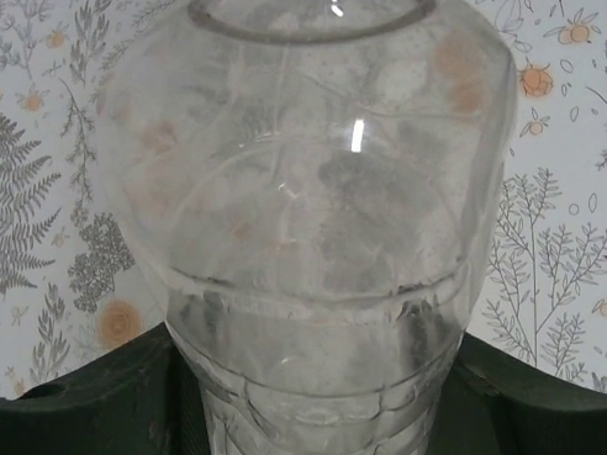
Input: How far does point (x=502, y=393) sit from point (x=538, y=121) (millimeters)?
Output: 277 millimeters
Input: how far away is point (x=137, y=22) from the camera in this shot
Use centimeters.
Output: 39.8 centimeters
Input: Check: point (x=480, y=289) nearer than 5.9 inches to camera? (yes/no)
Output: no
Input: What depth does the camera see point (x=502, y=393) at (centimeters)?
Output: 7.0 centimeters
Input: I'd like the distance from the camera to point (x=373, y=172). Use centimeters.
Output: 33.8 centimeters
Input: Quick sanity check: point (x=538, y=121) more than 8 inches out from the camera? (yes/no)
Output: yes
